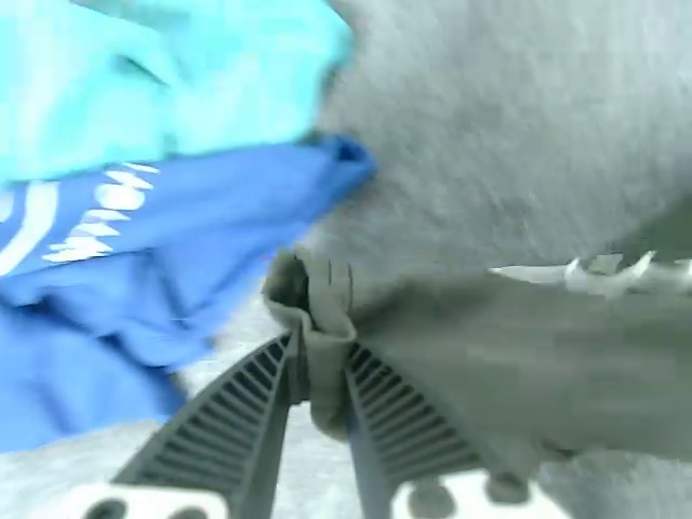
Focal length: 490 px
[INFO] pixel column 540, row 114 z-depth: 26 centimeters
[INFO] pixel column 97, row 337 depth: 27 centimeters
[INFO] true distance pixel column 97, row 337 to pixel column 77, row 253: 5 centimeters
